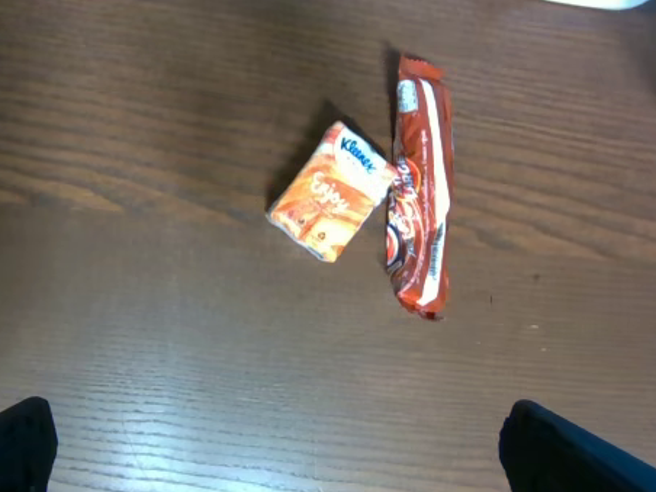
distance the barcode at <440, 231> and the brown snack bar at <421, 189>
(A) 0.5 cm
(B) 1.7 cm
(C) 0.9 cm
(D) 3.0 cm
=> (D)
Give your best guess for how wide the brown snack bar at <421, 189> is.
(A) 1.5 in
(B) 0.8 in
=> (A)
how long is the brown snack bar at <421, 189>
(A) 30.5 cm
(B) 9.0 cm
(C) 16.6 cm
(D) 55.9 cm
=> (C)
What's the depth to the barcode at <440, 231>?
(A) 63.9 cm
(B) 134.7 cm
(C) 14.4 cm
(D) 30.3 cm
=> (D)
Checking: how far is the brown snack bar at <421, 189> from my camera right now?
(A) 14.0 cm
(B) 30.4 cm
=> (B)
